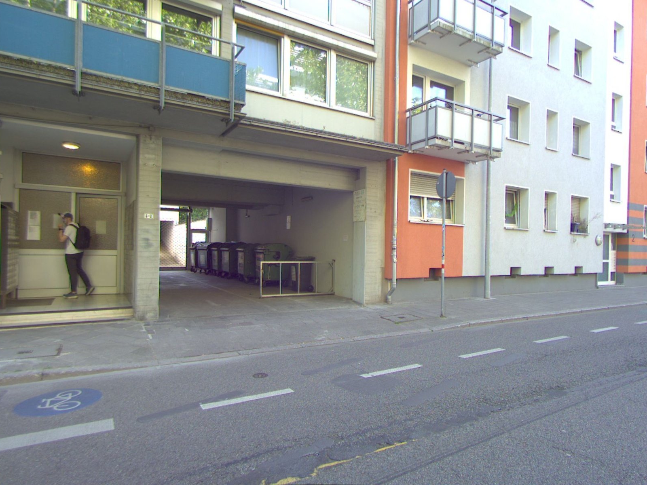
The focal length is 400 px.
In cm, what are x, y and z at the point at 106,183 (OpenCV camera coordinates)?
(-508, -133, 933)

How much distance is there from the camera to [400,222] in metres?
10.4

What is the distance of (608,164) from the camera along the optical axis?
657 inches

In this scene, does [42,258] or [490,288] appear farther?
[490,288]

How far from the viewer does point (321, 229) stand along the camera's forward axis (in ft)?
39.7

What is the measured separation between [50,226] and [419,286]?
9151 millimetres

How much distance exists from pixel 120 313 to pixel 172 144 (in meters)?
3.39

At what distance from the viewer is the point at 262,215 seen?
53.2 ft

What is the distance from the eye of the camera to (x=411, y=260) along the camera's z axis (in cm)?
1067

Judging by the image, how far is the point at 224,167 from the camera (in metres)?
8.80

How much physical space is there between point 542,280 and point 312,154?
9.93 meters

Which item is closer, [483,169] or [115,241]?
[115,241]

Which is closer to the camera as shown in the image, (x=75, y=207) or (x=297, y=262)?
(x=75, y=207)

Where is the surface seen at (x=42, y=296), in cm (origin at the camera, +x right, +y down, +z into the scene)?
(-600, 110, 845)

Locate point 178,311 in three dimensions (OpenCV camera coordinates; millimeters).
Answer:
(-2896, 1330, 7944)

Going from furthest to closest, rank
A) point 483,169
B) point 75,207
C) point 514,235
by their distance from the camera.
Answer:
point 514,235 > point 483,169 > point 75,207

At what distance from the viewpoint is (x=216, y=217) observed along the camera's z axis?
66.1 ft

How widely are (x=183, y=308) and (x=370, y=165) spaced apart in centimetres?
553

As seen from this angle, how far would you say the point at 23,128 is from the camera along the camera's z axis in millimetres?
7075

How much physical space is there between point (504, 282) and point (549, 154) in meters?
4.74

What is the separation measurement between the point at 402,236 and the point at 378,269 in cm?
106

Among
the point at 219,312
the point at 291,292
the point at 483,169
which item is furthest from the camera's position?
the point at 483,169

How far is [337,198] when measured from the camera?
448 inches
